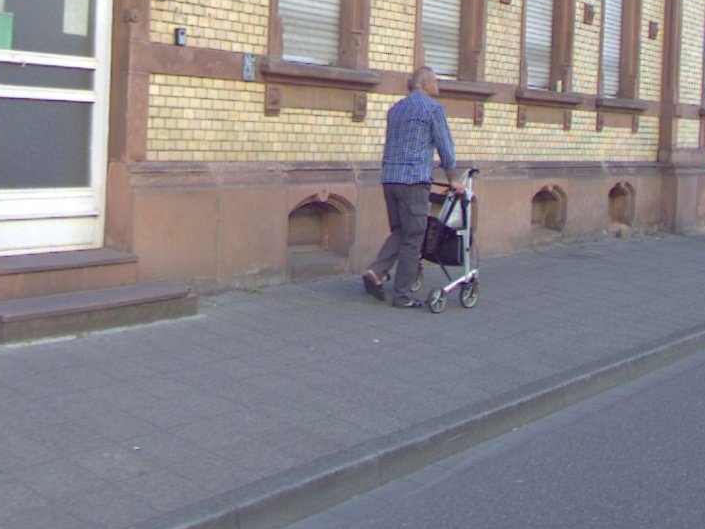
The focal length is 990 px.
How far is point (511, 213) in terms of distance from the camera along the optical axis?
1132 cm

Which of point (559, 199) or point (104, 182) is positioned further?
point (559, 199)

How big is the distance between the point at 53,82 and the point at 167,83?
0.90 m

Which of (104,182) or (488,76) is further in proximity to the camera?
(488,76)

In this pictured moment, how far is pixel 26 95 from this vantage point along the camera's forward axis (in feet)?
20.2

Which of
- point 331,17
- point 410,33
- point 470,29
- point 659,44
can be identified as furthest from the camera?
point 659,44

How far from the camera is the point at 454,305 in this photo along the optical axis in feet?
26.4

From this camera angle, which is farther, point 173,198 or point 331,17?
point 331,17

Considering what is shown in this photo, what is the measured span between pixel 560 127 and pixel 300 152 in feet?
16.6

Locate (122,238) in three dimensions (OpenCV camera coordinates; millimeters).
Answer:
(-1579, -151, 6774)

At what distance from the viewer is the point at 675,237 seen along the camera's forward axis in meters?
14.0

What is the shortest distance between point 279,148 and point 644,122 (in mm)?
7900

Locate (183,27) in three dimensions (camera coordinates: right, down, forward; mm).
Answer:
(-1182, -1620, 6940)

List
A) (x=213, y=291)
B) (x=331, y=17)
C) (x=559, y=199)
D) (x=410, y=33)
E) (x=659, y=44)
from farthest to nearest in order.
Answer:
(x=659, y=44), (x=559, y=199), (x=410, y=33), (x=331, y=17), (x=213, y=291)

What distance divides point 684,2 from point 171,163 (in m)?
10.3

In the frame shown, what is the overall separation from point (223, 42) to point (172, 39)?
580 millimetres

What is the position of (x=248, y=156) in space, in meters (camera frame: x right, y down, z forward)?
(-0.80, -0.80, 7.74)

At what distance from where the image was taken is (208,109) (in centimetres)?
729

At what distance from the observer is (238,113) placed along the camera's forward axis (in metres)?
7.59

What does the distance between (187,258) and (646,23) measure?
9.37 metres

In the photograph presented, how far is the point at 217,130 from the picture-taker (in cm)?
741

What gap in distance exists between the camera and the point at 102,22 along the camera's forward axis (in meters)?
6.59

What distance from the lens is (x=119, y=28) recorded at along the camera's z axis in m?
6.61
